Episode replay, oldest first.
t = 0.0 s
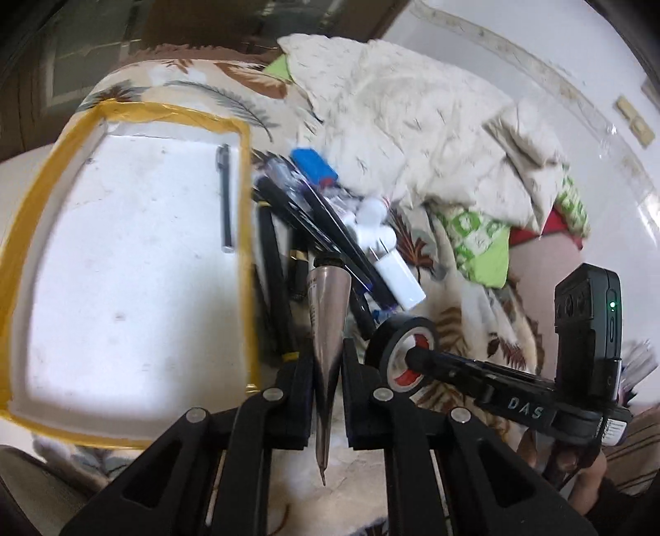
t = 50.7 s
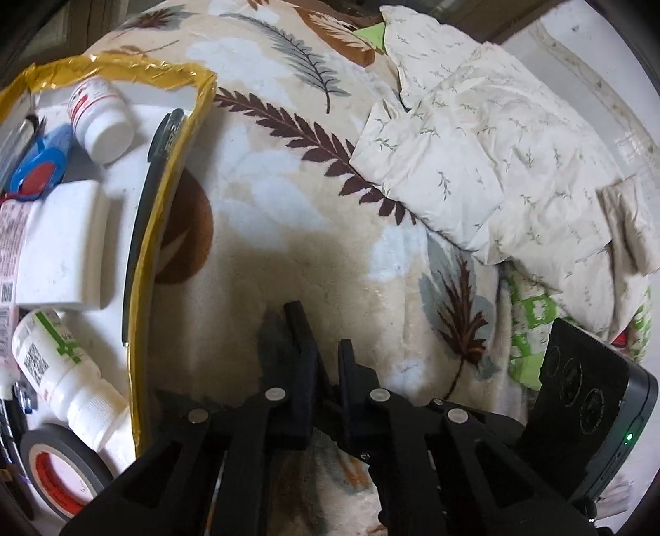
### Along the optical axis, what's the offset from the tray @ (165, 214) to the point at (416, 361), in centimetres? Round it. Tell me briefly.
That's about 8 cm.

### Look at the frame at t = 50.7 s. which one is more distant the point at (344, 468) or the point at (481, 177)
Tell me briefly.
The point at (481, 177) lies farther out.

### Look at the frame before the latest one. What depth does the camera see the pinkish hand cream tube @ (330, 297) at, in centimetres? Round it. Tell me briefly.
Depth: 12 cm.

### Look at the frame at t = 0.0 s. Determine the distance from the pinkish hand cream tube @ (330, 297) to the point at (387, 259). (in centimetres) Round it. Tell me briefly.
I get 13 cm.

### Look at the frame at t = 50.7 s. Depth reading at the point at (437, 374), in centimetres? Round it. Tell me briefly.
18 cm.

